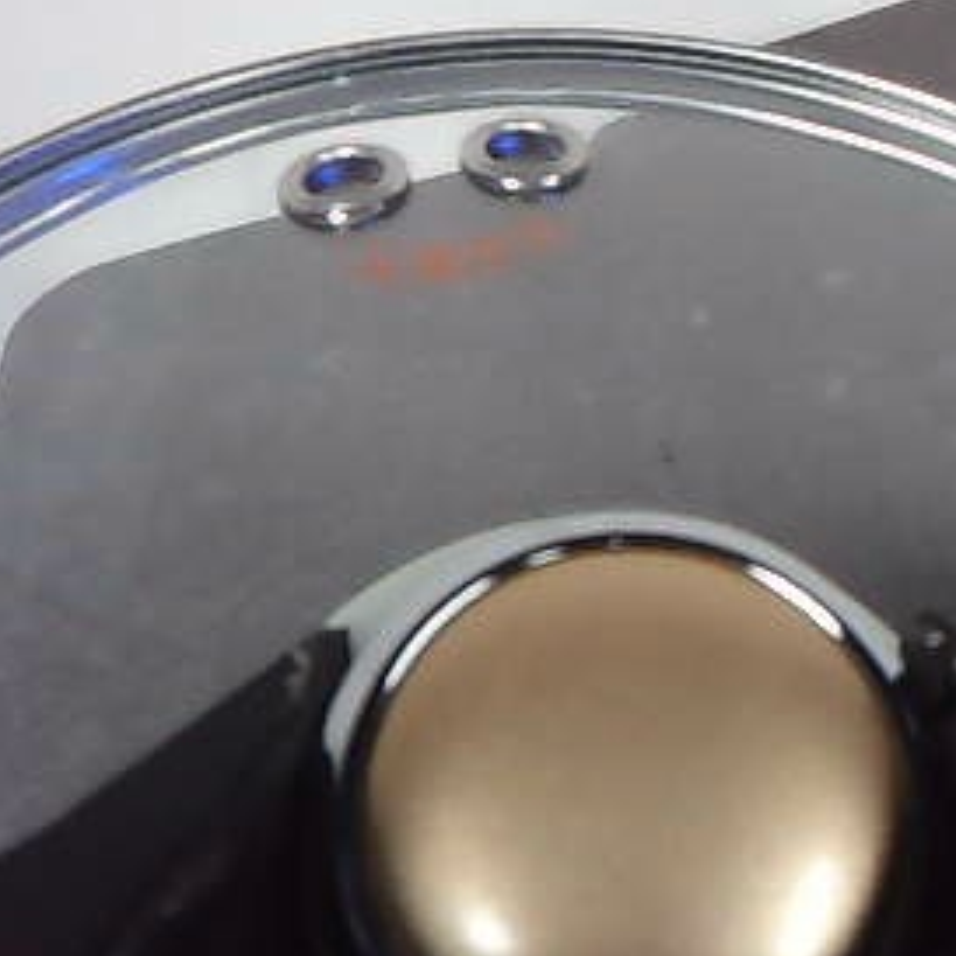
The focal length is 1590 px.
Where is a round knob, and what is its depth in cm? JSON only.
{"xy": [628, 838], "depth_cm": 10.2}
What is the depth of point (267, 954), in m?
0.105
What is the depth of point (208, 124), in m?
0.197
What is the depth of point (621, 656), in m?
0.109
